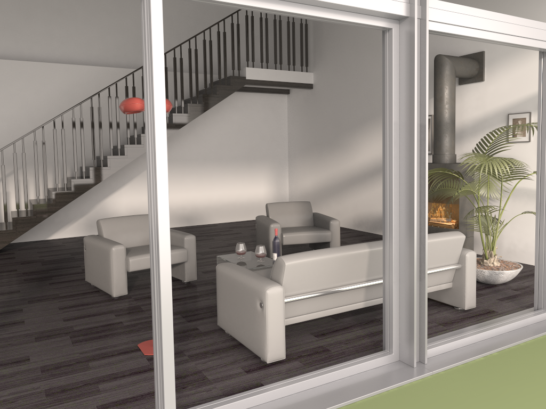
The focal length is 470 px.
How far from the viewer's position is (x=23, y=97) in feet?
25.6

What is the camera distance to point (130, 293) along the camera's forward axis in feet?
15.8

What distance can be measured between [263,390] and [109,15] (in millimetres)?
8704

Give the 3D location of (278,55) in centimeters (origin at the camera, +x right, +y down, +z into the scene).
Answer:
(11, -294, 1058)

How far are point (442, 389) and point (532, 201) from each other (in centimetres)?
371

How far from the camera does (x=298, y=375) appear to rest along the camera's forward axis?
2979mm

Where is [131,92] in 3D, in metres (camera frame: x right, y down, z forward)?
(-2.60, -1.71, 8.67)

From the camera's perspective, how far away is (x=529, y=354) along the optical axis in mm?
3221

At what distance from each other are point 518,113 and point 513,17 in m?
2.67

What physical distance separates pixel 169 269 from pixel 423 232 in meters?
1.65

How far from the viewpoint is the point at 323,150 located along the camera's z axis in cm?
927

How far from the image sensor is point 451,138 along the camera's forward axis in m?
5.97

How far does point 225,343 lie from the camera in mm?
3496

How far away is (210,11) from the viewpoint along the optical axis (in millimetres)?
10404

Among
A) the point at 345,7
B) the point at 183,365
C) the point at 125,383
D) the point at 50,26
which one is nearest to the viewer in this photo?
the point at 345,7

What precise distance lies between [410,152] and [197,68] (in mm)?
6026

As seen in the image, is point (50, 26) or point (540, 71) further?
point (50, 26)

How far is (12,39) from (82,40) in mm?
1194

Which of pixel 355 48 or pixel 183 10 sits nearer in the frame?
pixel 355 48

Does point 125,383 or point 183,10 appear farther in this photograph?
point 183,10

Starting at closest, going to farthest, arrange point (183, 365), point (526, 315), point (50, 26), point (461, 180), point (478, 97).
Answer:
1. point (183, 365)
2. point (526, 315)
3. point (461, 180)
4. point (478, 97)
5. point (50, 26)

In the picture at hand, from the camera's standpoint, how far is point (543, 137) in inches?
151

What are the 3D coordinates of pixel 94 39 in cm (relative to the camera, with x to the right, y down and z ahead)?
(-350, -287, 924)
